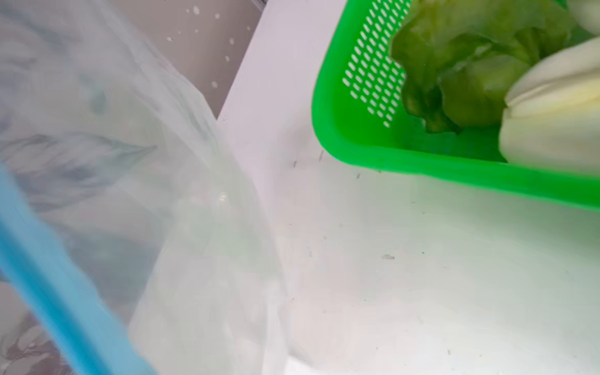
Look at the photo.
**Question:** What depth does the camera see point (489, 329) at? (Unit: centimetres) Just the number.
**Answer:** 23.4

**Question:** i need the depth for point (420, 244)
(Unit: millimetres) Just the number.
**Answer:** 294

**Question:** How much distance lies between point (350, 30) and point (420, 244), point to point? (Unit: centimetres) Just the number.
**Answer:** 18.4

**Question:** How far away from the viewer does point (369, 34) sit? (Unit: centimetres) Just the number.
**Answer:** 31.5

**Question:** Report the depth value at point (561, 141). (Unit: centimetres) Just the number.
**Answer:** 17.8

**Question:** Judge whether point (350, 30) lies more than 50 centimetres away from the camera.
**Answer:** nope

